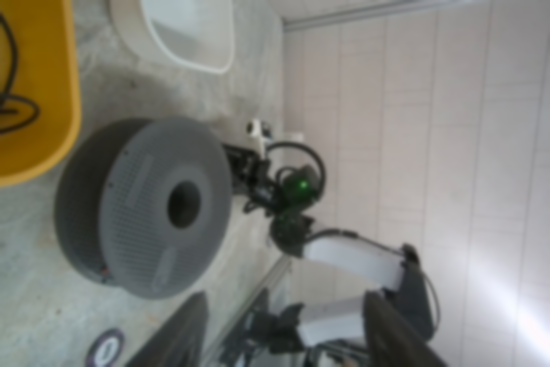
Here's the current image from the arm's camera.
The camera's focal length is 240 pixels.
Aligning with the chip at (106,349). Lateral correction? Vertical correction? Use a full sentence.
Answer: Aligning the claw with the chip at (106,349) in the gripper frame takes 20.3 cm to the left and 20.8 cm down.
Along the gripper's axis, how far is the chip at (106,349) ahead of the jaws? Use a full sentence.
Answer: Along where the gripper points, the separation between its tips and the chip at (106,349) is 9.8 cm.
